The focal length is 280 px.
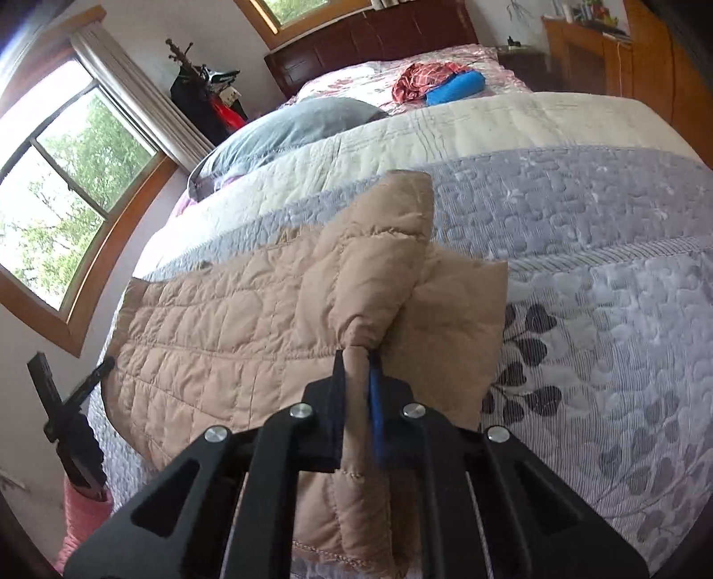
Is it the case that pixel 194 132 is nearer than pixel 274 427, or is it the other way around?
pixel 274 427

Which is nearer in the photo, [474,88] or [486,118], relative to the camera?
[486,118]

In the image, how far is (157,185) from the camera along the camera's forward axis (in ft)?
4.52

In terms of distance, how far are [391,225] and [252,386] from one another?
0.16 m

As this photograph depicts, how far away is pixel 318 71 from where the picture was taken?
5.845ft

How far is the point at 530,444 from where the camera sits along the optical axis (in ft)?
0.42

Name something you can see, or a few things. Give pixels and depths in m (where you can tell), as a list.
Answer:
- jacket (231,321): 0.238 m
- bedspread (602,267)

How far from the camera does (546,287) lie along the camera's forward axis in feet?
0.56

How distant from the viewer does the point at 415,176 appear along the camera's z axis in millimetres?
160

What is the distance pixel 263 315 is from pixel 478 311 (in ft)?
0.56

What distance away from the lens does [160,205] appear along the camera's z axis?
1404 millimetres

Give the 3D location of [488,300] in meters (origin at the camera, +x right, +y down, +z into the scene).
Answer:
(0.084, 0.005, 0.161)

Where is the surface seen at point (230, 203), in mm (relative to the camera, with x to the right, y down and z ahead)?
(-265, -185, 507)

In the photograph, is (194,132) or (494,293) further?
(194,132)

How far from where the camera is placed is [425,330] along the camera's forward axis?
0.505ft

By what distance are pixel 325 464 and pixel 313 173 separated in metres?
0.41

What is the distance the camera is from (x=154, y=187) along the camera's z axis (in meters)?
1.36

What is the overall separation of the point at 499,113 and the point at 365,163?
0.729ft
